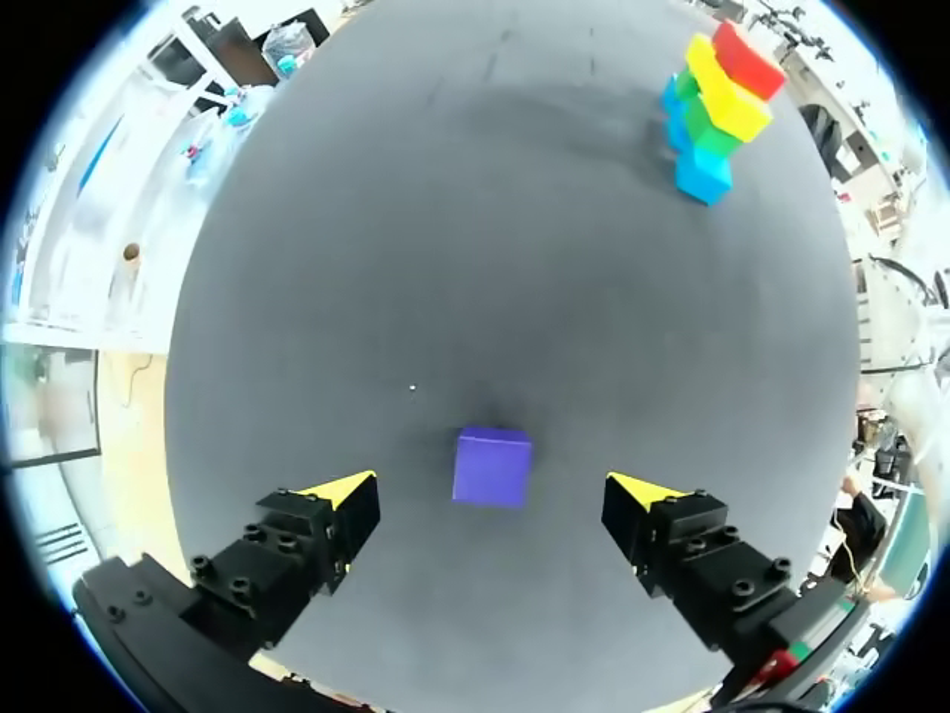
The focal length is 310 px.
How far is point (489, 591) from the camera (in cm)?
15.1
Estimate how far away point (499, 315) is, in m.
0.158
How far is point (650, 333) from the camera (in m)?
0.158
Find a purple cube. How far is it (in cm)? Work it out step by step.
Location: (493, 456)
Edge pixels: (457, 463), (527, 471)
Size in the image = √((527 − 457)² + (471 − 463)²) = 70 px
Real size ≈ 3.0 cm
Depth = focal length × real size / size in the image = 310 × 3.0 / 70 = 13.3 cm
